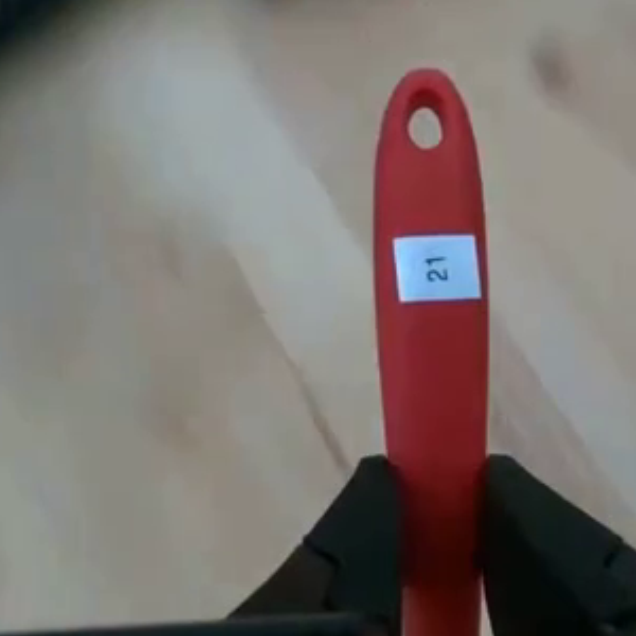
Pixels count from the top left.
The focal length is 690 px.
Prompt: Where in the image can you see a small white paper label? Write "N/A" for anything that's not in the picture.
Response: <435, 268>

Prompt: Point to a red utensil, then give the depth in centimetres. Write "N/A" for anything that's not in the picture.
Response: <429, 336>, 10.3 cm

